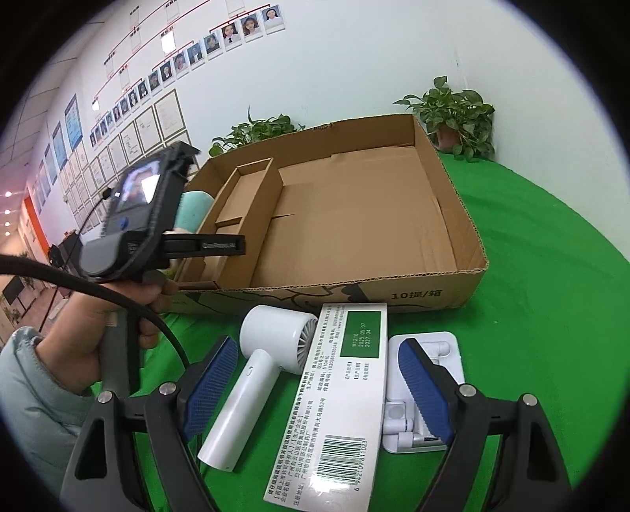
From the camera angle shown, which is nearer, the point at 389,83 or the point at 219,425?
the point at 219,425

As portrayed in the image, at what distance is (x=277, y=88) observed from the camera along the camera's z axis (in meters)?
0.88

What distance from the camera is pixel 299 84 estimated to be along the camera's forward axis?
0.86 m

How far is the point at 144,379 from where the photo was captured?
0.734 ft

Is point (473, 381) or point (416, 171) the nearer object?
point (473, 381)

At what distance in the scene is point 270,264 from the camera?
301 mm

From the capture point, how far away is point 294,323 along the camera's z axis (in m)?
0.19

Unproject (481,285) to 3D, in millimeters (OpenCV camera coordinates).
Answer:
(193, 17, 235)

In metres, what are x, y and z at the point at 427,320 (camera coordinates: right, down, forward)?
(0.111, 0.049, 0.218)

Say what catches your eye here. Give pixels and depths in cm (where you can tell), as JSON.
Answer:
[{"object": "white plastic stand", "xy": [395, 373]}, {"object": "white hair dryer", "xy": [256, 366], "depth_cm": 17.6}, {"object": "box", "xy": [469, 240], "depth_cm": 18.7}]

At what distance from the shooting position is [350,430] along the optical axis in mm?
122

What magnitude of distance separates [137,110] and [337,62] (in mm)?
1284

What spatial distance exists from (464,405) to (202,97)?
1460 millimetres

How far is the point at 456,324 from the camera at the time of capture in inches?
8.10

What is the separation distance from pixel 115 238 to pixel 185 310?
0.606 ft

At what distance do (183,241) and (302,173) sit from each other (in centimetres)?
29.2

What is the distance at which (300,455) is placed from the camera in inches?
4.46

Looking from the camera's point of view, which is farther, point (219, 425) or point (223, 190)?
point (223, 190)
